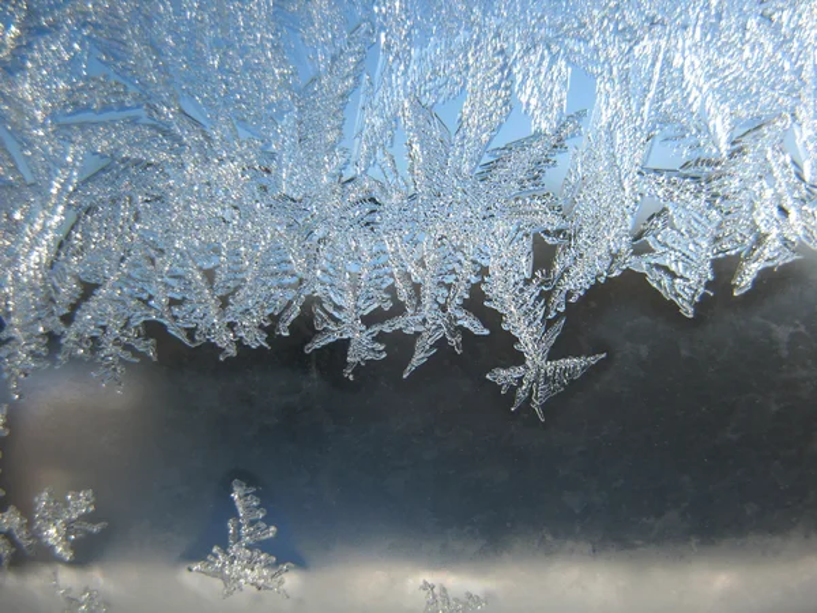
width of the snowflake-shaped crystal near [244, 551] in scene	1 cm.
